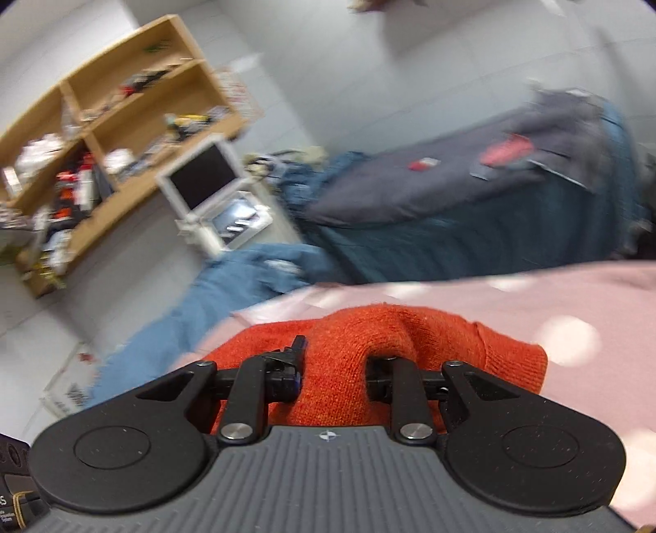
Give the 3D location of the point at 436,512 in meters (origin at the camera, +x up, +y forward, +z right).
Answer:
(-0.037, 0.036, 0.016)

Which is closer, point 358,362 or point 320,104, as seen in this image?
point 358,362

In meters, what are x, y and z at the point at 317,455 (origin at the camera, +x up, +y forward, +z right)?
(-0.034, 0.052, -0.003)

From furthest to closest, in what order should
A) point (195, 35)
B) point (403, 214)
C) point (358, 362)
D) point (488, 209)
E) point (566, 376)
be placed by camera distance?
point (195, 35) → point (403, 214) → point (488, 209) → point (566, 376) → point (358, 362)

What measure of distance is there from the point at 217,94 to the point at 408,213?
1.16 meters

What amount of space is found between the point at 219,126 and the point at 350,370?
1581mm

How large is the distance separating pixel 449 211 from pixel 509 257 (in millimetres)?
246

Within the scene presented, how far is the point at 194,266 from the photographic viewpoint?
5.252 feet

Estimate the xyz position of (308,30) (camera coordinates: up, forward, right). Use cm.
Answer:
(169.0, 158.8, -17.1)

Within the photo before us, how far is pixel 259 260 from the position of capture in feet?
2.99

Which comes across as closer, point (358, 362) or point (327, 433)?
point (327, 433)

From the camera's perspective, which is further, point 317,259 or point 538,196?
point 317,259

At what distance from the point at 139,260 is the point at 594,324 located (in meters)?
1.84

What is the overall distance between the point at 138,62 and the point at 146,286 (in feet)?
4.30

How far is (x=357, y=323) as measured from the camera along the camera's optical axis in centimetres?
11.6

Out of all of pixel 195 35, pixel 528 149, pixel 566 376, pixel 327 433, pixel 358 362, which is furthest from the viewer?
pixel 195 35

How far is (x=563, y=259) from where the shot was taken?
70.1cm

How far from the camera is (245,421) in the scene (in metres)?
0.06

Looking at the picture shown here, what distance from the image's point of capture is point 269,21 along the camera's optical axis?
171.9 cm

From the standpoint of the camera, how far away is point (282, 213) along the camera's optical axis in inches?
51.79

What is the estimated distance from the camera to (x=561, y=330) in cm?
27.8

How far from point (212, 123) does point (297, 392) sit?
5.257ft

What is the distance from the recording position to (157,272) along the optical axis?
1.52m
